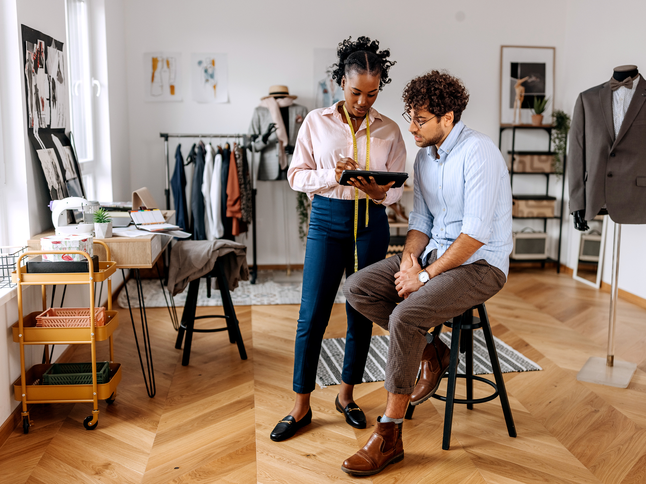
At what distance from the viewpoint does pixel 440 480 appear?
6.39 ft

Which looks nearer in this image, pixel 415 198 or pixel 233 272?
pixel 415 198

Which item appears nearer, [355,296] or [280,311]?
[355,296]

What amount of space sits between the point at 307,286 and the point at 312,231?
21cm

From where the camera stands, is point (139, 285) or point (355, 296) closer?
point (355, 296)

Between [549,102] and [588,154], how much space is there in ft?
9.06

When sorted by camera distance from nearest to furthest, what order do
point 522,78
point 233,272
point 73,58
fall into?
point 233,272 → point 73,58 → point 522,78

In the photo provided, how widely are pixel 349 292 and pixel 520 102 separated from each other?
13.0 feet

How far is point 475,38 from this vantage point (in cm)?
527

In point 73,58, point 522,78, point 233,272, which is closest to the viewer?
point 233,272

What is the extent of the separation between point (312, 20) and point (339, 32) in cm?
26

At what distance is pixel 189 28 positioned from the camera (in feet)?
16.4

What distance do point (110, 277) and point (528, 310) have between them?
2840 millimetres

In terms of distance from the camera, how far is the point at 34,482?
1.91 m

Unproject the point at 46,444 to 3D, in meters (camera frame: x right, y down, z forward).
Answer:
(-1.02, 0.75, 2.16)

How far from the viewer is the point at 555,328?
364cm

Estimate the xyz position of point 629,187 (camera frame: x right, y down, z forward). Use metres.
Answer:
(1.51, -0.27, 2.81)

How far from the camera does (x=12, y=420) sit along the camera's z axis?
2.26 m

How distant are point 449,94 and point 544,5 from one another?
405 centimetres

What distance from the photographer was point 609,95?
288cm

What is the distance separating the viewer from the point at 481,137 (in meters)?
1.99

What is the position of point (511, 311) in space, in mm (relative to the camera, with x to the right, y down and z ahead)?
(1326, 489, 4037)

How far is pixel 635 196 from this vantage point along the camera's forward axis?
2805 mm
